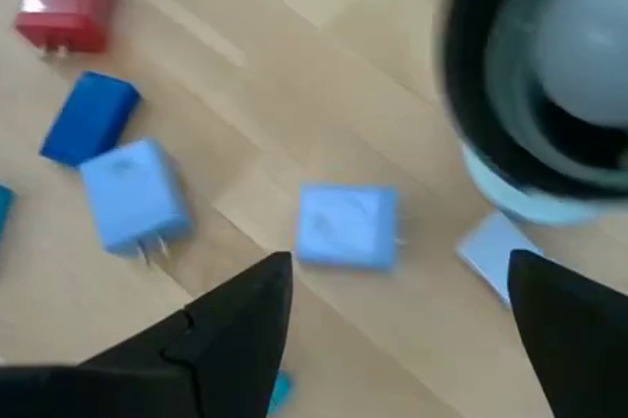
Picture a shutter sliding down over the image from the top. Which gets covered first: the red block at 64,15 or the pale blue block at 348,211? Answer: the red block
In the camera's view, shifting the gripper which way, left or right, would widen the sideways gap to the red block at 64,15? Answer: right
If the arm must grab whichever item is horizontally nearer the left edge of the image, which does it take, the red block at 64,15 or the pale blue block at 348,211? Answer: the red block
